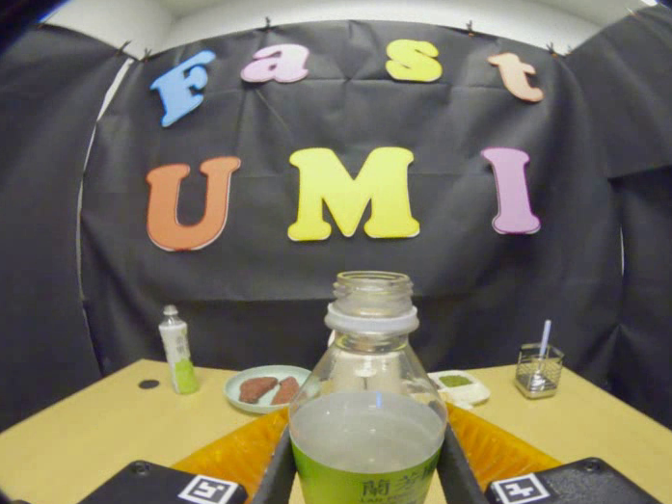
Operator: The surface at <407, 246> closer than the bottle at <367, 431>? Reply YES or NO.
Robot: NO
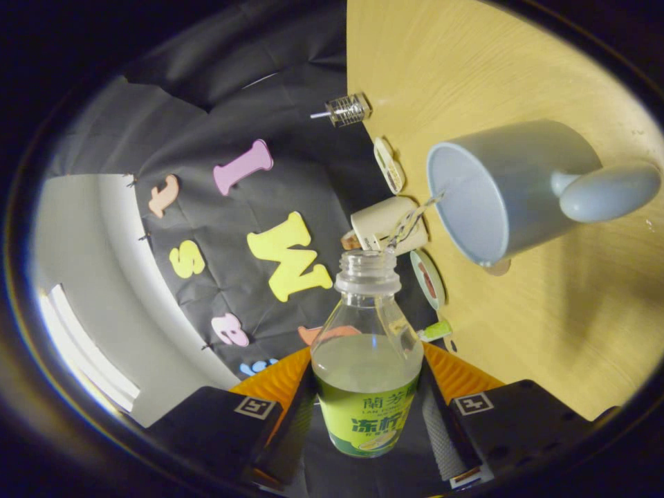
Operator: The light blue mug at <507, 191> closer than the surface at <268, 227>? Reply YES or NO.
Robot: YES
